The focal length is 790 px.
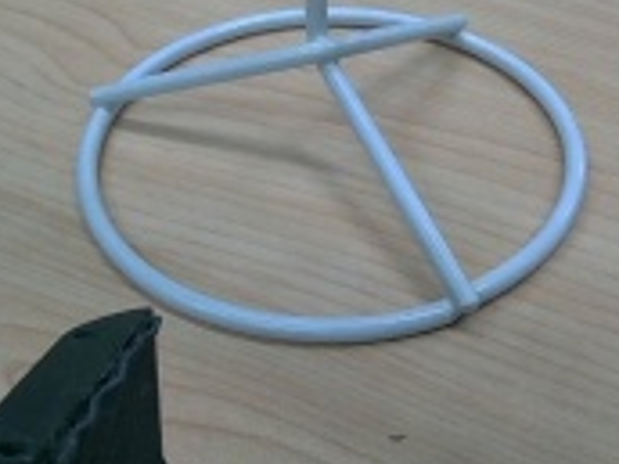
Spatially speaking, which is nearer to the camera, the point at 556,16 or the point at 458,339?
the point at 458,339

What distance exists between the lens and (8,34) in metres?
0.27

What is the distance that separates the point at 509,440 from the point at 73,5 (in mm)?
212

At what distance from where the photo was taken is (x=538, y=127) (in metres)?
0.22

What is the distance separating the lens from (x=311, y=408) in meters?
0.16

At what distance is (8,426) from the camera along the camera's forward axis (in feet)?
0.23

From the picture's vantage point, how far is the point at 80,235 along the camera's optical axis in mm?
198

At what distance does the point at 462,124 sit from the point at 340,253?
2.45 inches

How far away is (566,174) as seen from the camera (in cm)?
20.3

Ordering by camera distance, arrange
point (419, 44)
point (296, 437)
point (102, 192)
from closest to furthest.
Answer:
point (296, 437) → point (102, 192) → point (419, 44)

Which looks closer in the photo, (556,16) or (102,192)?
(102,192)

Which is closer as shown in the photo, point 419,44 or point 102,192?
point 102,192

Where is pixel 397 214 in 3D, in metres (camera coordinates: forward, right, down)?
(0.200, 0.023, -0.004)

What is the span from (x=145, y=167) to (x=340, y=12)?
90mm

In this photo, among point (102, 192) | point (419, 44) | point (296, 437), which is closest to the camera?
point (296, 437)

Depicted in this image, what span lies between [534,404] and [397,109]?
0.10 meters

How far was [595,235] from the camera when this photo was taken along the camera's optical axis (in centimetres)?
19.2

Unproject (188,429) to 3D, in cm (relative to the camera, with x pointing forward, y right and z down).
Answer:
(15.7, -2.4, 4.0)

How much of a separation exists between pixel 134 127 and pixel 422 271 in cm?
9.6

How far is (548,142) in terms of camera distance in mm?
219

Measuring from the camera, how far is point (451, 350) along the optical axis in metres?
0.17

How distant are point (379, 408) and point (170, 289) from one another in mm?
56

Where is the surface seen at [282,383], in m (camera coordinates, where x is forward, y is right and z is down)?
(0.164, -0.006, 0.032)
